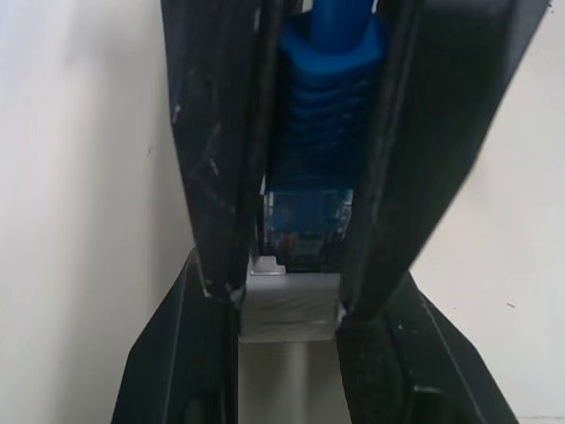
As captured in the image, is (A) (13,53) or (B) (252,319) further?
(A) (13,53)

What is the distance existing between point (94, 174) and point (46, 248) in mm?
22

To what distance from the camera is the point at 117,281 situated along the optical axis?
10.4cm

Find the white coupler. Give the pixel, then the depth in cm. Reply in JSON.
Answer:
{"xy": [289, 314], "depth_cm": 8.0}

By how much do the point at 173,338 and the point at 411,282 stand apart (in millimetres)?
39

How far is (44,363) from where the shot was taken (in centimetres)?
9.6

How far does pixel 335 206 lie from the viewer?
0.070 metres

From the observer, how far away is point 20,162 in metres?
0.113

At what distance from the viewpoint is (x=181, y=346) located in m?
0.064

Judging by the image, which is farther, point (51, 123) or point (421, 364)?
point (51, 123)

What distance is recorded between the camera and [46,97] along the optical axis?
0.402ft

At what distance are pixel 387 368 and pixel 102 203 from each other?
0.255 feet

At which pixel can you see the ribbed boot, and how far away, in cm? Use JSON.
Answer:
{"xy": [322, 97], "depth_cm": 5.7}

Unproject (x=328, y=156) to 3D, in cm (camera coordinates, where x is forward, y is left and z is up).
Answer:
(6.3, -0.6, 0.7)

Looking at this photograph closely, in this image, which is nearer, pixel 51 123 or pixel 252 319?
pixel 252 319

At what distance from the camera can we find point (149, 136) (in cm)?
12.0

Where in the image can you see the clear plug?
(305, 219)

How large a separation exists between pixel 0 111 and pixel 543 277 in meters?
0.143

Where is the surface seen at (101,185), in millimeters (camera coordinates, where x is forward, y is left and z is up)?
(113, 45, 7)

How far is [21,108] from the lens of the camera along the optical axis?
0.395 ft
